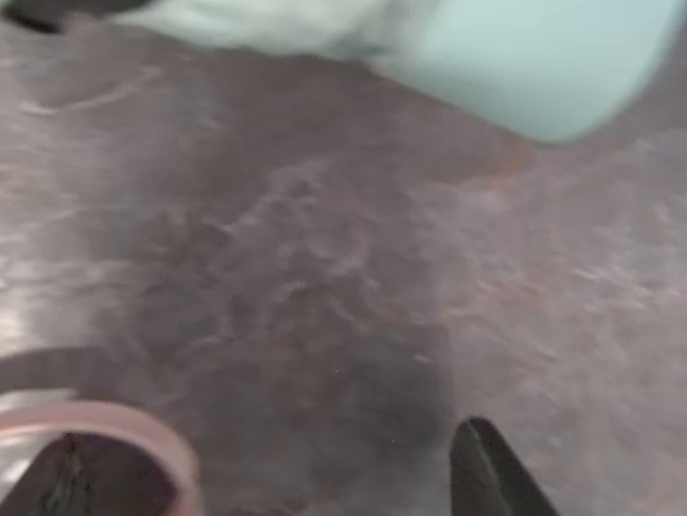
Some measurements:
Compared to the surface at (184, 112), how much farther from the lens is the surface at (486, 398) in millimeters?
Roughly 24 mm.
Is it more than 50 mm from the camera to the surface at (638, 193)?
Yes.
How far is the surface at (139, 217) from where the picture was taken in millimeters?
Approximately 92 mm.
